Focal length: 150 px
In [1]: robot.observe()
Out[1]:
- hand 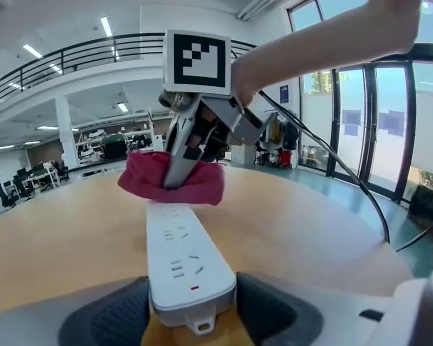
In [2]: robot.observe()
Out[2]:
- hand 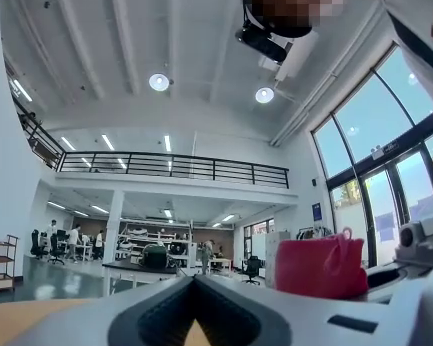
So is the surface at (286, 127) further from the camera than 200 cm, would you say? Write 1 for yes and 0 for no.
1
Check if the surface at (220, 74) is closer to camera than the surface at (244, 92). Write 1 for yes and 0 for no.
1
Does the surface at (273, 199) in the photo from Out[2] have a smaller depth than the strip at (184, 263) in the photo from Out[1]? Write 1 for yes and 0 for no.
0
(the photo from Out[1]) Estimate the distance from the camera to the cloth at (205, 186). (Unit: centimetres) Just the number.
21.3
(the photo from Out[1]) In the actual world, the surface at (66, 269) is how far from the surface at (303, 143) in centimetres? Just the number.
461.4
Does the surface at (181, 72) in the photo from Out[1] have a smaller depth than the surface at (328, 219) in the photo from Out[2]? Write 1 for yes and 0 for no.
1
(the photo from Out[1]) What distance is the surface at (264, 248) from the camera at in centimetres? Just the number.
15.6
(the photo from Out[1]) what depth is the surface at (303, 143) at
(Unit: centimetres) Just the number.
388.0
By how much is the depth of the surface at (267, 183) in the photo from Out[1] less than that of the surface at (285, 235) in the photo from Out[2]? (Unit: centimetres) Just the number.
399.2
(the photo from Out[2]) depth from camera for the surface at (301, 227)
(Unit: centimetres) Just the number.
409.4
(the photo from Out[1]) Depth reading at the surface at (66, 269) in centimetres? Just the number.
9.4
